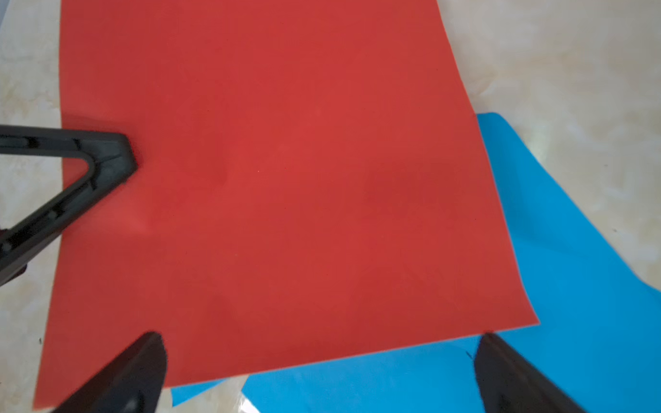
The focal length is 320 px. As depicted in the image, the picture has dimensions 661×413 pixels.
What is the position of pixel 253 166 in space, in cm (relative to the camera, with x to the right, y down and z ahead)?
(-3.5, -1.7, 14.2)

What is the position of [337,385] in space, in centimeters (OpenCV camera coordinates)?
(0.4, 9.8, 20.3)

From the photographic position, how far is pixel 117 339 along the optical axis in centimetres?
11.7

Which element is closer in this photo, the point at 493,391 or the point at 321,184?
the point at 493,391

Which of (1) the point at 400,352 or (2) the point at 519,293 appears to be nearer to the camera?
(2) the point at 519,293

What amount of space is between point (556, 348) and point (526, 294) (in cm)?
2.5

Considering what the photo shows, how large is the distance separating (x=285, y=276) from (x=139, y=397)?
2.42 inches

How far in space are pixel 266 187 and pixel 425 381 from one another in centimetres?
13.2

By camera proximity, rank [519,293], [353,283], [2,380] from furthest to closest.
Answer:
1. [2,380]
2. [519,293]
3. [353,283]

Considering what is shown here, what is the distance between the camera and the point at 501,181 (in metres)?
0.178

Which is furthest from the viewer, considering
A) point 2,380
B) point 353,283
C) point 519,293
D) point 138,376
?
point 2,380

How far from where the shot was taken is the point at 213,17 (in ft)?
0.489

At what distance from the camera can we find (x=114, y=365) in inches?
3.25

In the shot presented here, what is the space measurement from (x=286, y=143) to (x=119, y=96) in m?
0.072

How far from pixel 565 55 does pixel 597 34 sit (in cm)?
1.7

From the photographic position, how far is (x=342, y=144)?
156 mm

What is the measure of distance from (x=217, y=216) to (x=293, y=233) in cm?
3.3

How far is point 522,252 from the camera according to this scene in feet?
0.563

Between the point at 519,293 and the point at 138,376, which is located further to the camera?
the point at 519,293

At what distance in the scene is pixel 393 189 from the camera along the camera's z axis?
6.09 inches

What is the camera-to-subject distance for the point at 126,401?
0.083 meters

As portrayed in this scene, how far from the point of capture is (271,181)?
0.470 ft

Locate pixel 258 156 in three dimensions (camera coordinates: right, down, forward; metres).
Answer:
(-0.032, -0.021, 0.143)
